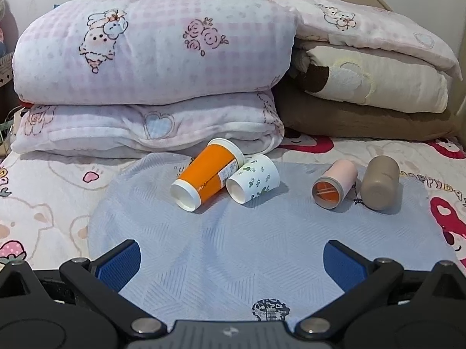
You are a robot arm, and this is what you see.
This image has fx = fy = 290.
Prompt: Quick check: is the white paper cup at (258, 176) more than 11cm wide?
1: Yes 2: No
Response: 2

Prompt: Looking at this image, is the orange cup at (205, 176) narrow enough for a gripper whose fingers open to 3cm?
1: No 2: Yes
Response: 1

